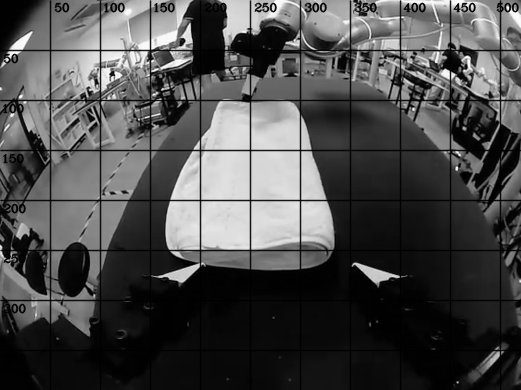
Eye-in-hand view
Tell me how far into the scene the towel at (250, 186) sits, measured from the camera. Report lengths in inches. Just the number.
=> 9.0
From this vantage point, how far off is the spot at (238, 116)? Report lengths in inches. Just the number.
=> 13.2
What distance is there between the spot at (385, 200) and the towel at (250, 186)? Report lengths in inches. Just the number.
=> 7.8
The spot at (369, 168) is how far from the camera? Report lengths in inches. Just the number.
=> 11.8
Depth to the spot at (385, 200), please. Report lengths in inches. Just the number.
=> 9.9
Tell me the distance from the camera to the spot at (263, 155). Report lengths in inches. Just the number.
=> 10.6
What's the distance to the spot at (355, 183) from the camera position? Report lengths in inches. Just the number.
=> 11.0
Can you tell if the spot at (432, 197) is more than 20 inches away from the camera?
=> No
